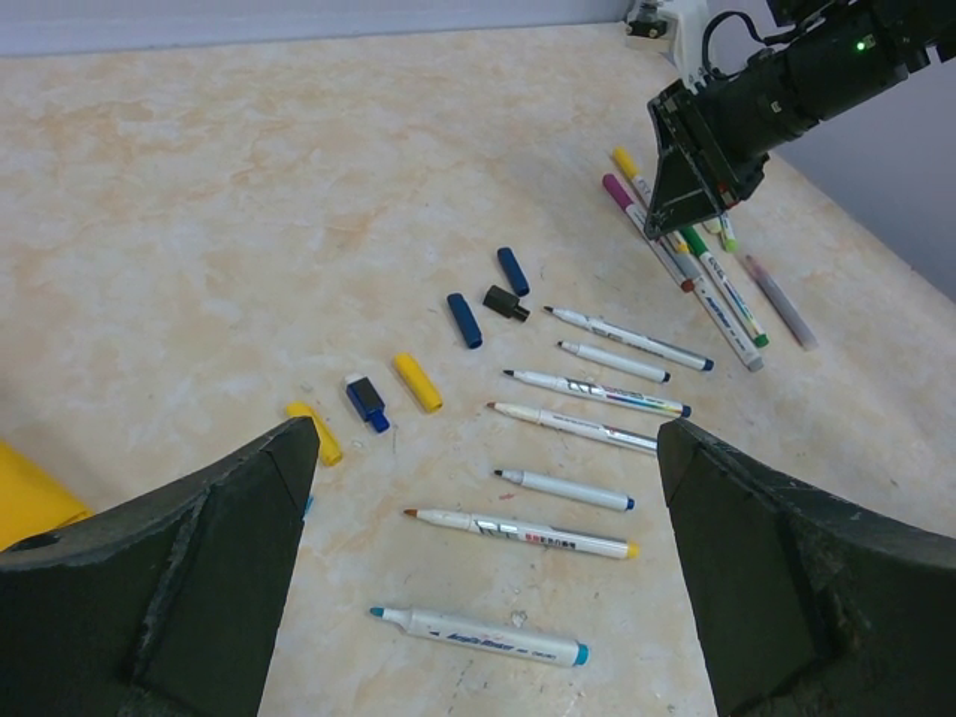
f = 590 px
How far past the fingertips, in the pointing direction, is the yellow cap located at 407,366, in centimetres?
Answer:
About 15 centimetres.
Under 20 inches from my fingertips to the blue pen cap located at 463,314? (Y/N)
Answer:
Y.
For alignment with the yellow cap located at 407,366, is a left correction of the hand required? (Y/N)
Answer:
Y.
